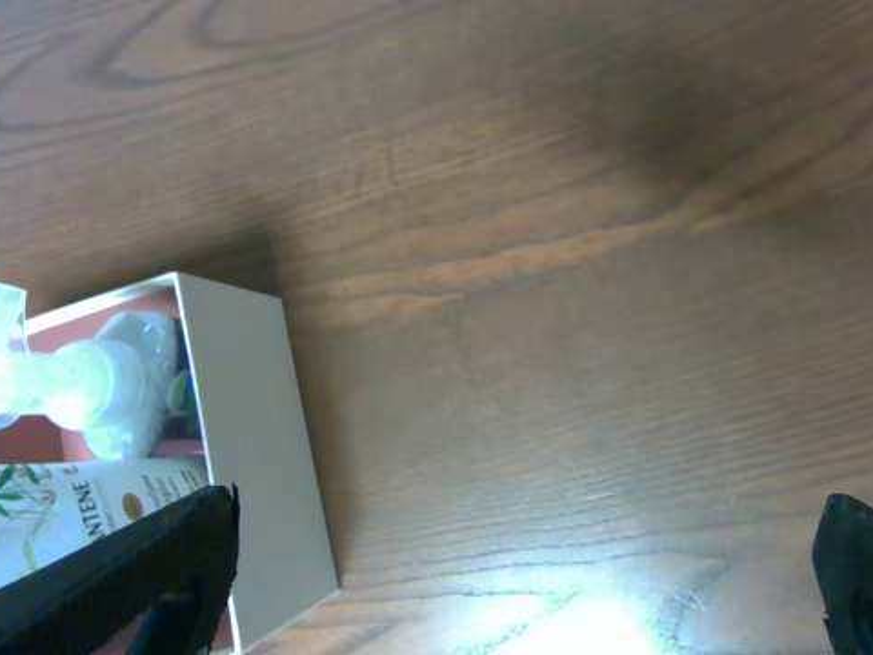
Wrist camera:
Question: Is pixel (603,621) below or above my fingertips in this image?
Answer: below

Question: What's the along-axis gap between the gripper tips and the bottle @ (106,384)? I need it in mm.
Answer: ~155 millimeters

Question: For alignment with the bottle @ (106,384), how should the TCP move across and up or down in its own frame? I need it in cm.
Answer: 18.8 centimeters left, 6.2 centimeters down

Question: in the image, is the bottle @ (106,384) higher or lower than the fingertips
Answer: higher

